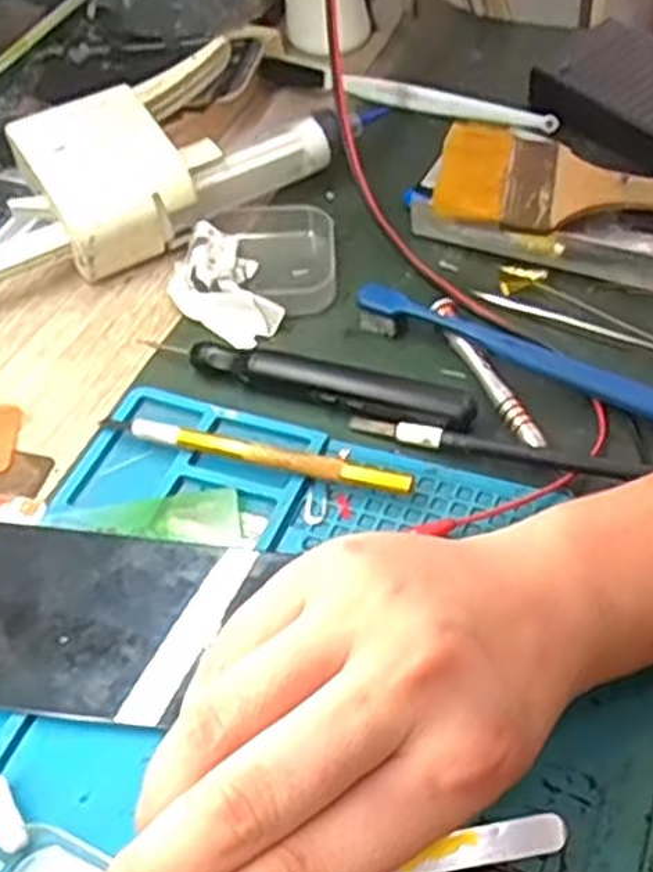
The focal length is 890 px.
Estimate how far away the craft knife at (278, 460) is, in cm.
35.2
